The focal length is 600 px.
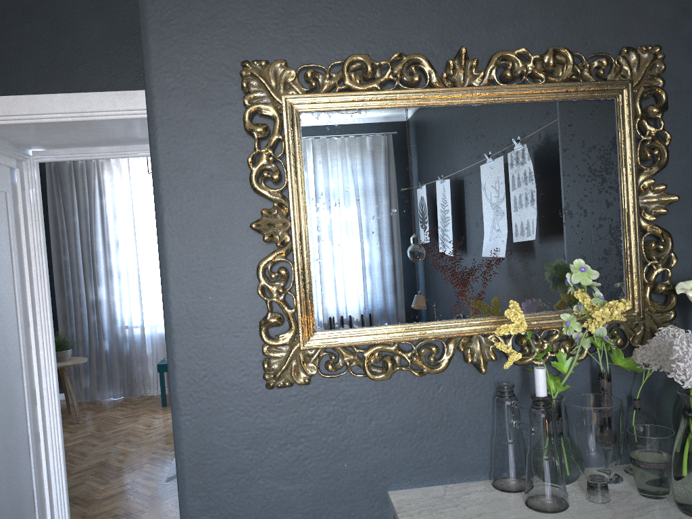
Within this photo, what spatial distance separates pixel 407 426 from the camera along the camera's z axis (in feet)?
4.86

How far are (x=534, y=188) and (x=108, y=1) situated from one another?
77.3 inches

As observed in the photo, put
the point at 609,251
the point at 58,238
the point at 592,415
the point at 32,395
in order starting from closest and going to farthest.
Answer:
1. the point at 592,415
2. the point at 609,251
3. the point at 32,395
4. the point at 58,238

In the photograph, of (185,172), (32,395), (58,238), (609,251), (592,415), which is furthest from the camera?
(58,238)

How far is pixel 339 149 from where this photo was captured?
4.66ft

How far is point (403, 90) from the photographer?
1418 millimetres

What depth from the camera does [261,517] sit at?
4.76 ft

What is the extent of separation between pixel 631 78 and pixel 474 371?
0.82 m

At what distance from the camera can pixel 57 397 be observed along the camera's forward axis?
3.40 metres

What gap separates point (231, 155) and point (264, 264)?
0.89 feet

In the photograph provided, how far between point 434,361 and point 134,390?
20.5 feet

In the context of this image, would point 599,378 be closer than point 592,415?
No

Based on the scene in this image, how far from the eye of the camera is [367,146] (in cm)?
143

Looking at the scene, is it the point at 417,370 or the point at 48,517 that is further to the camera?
the point at 48,517

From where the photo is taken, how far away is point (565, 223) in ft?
4.88

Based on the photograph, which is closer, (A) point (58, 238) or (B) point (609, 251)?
(B) point (609, 251)

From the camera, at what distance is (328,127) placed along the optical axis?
55.8 inches

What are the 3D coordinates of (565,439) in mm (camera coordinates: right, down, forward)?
(532, 414, 1454)

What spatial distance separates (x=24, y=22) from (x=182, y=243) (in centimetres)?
166

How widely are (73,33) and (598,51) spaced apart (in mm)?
2031

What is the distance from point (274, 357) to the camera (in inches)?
55.8

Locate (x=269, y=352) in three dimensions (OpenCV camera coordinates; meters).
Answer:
(-0.18, 0.20, 1.41)

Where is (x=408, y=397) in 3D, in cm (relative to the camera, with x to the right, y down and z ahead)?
(15, 32, 148)
